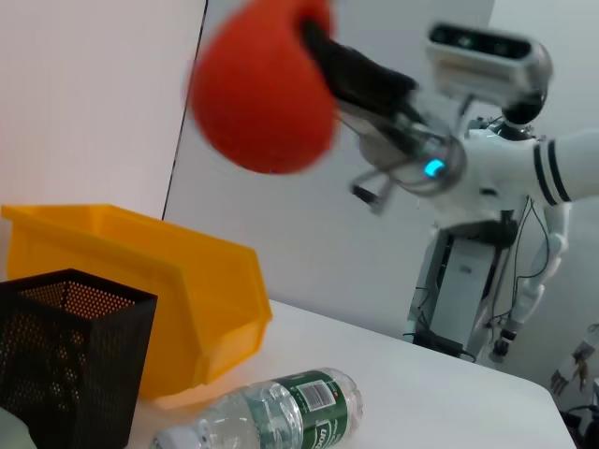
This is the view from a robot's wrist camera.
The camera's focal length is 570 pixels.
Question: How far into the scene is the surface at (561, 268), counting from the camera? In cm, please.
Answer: 255

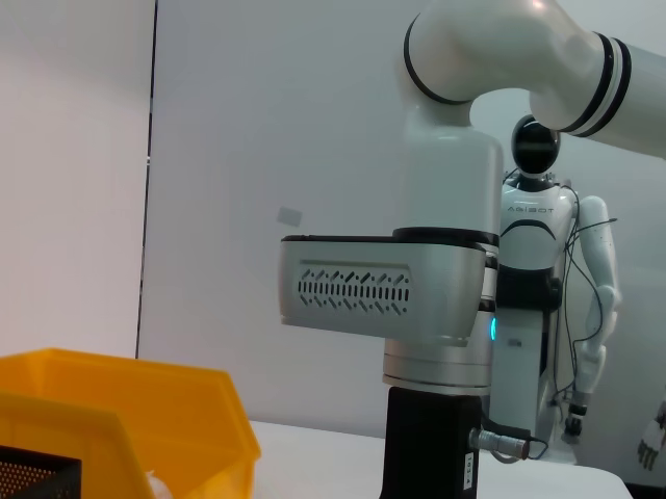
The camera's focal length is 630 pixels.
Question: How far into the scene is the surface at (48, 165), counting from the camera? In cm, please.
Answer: 67

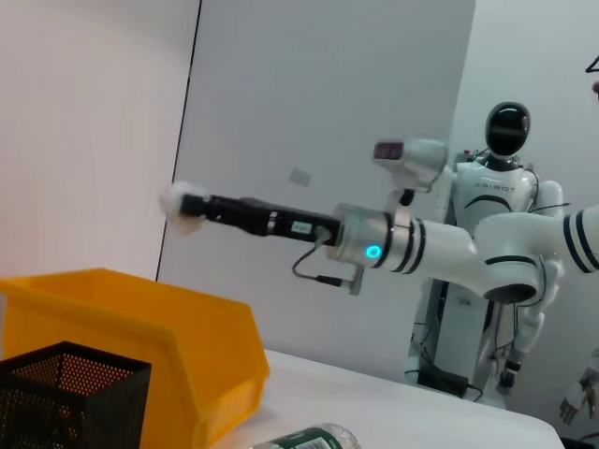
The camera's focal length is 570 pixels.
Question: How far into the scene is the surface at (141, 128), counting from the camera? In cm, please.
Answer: 79

